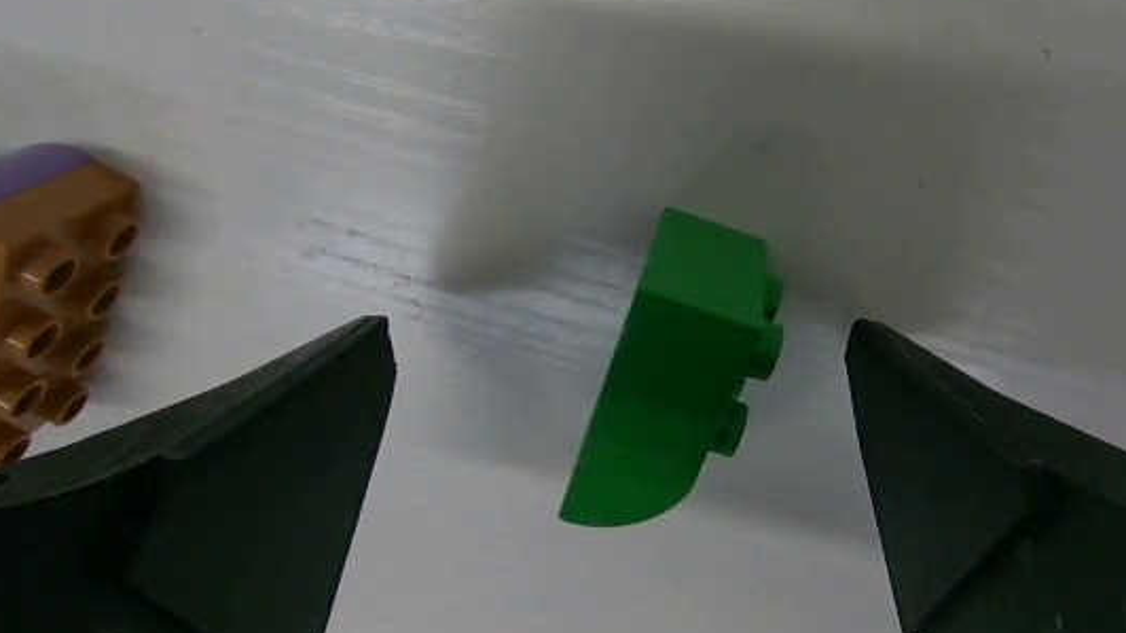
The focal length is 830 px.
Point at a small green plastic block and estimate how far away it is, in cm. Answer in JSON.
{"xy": [703, 333], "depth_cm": 12.6}
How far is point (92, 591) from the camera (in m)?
0.071
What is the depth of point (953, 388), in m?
0.107
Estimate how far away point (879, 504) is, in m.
0.129
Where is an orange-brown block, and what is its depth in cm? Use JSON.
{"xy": [41, 259], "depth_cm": 14.1}
